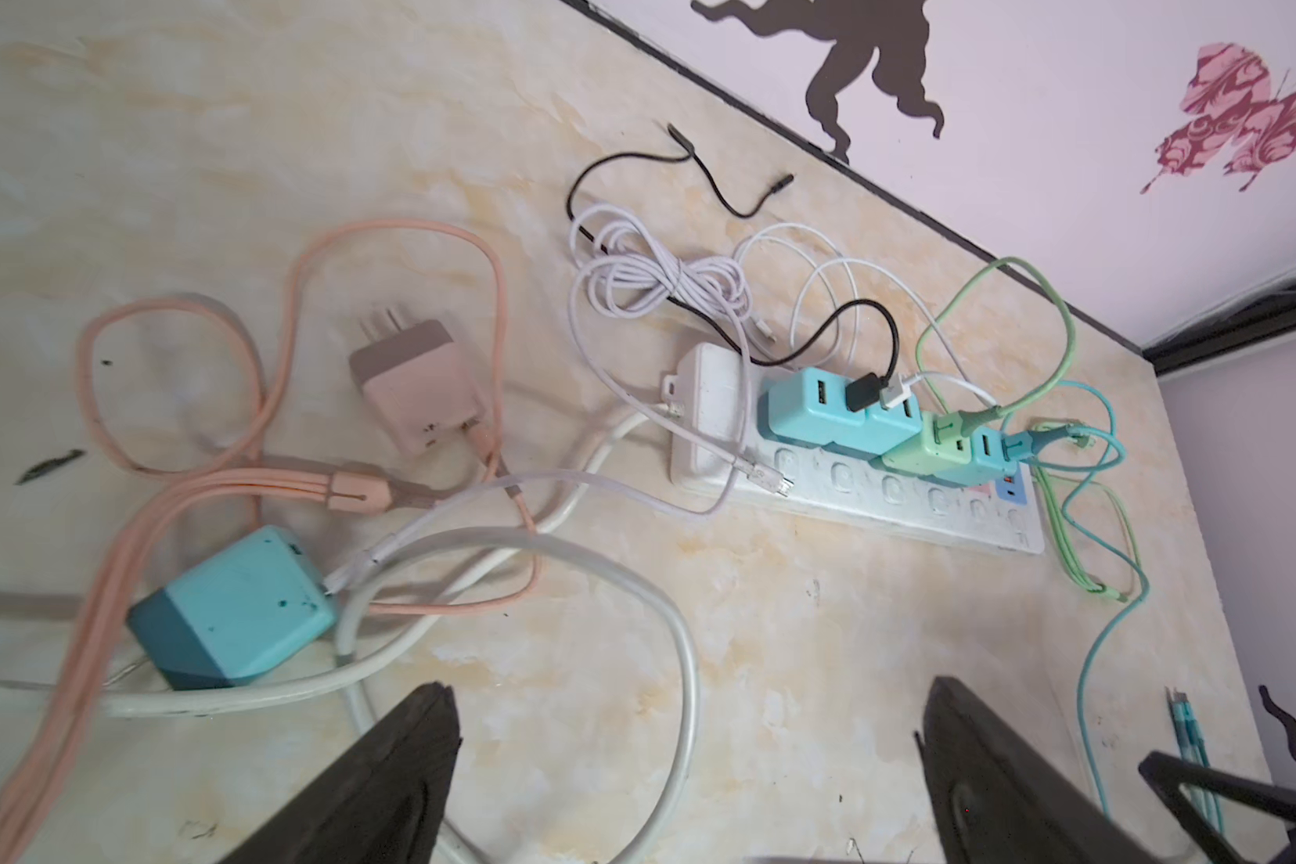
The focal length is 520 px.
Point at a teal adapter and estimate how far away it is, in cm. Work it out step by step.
Pixel: (246, 606)
Edge pixels: (200, 563), (269, 669)
Apparent size = sqrt((269 - 200)^2 + (669 - 563)^2) = 126 px
Real size: about 4.1 cm
Distance = focal length * real size / apparent size = 520 * 4.1 / 126 = 16.9 cm
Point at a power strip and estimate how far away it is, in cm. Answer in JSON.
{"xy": [840, 489], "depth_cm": 31.4}
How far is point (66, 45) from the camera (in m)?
0.23
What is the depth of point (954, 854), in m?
0.09
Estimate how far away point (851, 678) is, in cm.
31.3
